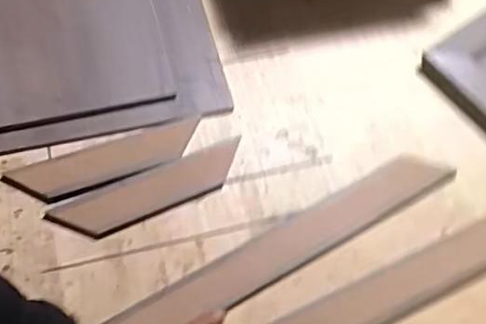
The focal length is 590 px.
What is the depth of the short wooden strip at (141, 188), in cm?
63.5
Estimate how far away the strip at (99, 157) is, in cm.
65.0
